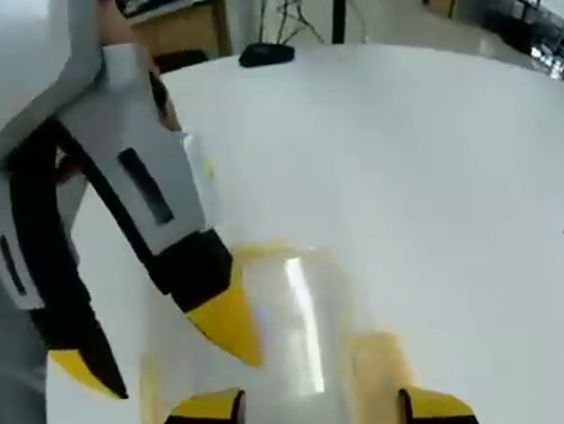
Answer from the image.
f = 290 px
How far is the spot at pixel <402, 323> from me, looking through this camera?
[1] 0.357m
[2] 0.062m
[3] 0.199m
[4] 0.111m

[3] 0.199m

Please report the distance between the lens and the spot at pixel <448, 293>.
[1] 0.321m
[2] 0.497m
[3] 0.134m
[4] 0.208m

[4] 0.208m

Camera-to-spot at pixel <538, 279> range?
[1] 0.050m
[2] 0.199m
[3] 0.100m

[2] 0.199m

